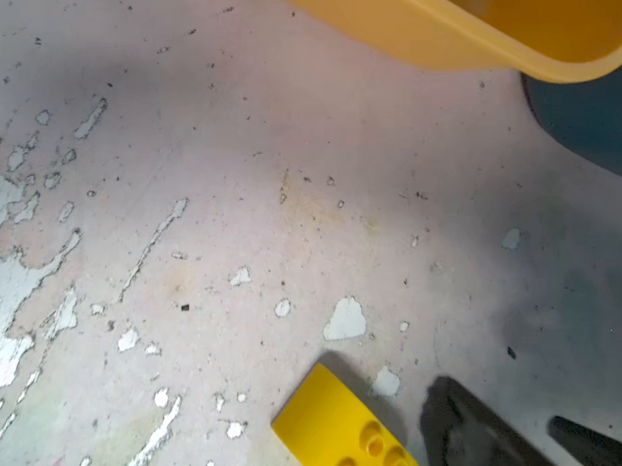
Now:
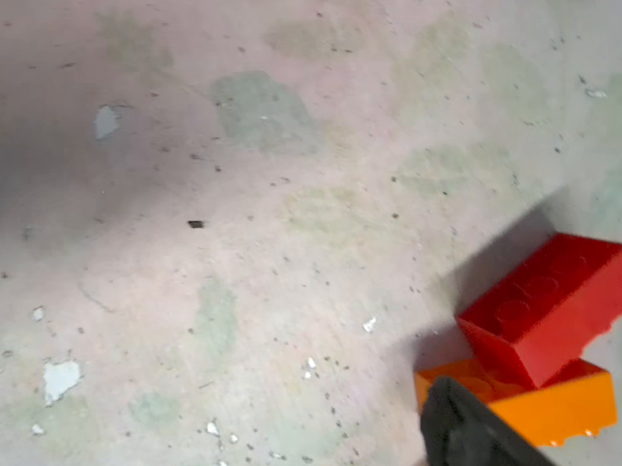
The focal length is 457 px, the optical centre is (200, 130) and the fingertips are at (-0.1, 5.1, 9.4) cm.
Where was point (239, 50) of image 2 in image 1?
[592, 266]
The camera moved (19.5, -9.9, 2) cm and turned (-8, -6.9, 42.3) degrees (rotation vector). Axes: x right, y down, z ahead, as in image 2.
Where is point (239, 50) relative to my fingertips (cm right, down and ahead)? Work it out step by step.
In image 1: (592, 266)
Lens distortion: small
Corrected for the turn = (592, 266) rotated by (8, 6.9, -42.3) degrees = (666, -141)
Parallax in x = 666 - 239 = 427 px
Pixels from centre = 666 - 200 = 466 px
Depth = (focal length × move right - pixels from centre × move ahead) / parallax = (457 × 19.5 - 466 × 2) / 427 = (8911.5 - 932) / 427 = 7979.5 / 427 = 18.7 cm
Right of the camera ≈ 1.6 cm
Down from the camera ≈ -3.1 cm
Offset = (right, down, depth) - fingertips = (1.6, -3.1, 18.7) - (-0.1, 5.1, 9.4) = (1.7, -8.2, 9.3) cm
Would closing now pinch that exact spot? no
